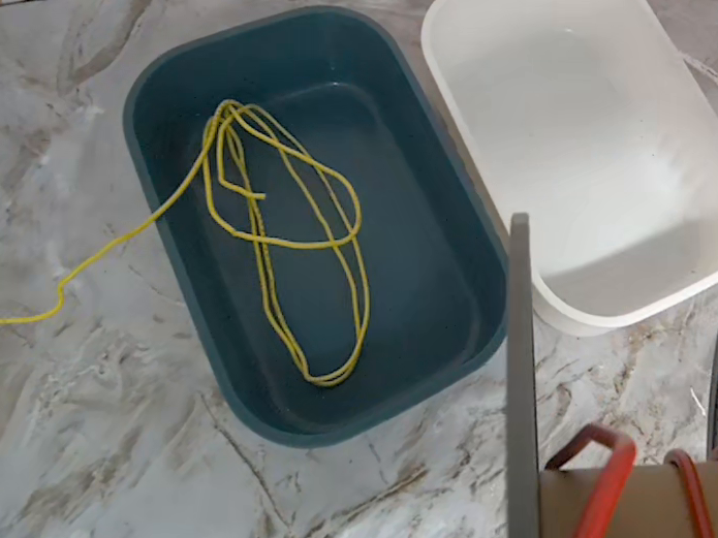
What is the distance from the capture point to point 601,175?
0.476m

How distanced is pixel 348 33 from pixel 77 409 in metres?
0.262

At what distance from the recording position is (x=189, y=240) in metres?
0.439

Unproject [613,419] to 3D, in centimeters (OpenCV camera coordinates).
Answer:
(16.1, 9.1, 42.0)

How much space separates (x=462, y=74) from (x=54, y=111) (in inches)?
10.55

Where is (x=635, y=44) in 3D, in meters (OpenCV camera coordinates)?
(0.200, -0.152, 0.471)

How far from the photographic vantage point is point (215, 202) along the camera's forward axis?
0.480 m

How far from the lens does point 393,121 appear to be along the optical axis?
1.602ft

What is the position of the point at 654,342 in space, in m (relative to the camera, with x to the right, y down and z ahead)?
(0.196, 0.047, 0.434)

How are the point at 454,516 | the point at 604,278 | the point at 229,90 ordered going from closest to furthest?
the point at 454,516 → the point at 604,278 → the point at 229,90

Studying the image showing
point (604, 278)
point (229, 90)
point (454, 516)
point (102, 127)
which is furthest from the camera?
point (102, 127)

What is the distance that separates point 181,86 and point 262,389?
0.587 feet

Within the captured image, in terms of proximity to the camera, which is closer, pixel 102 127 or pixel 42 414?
pixel 42 414

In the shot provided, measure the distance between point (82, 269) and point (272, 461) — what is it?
16.2 cm

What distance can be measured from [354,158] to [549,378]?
0.191 metres

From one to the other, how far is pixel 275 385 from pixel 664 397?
242mm

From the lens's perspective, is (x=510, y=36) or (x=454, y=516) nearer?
(x=454, y=516)

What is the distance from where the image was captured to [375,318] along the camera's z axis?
451 millimetres

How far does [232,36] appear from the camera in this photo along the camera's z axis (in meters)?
0.455

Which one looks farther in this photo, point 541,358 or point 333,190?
point 333,190

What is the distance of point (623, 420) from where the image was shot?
419 millimetres

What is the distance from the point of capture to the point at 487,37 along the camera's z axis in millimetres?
500

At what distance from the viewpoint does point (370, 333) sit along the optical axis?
44.9 centimetres
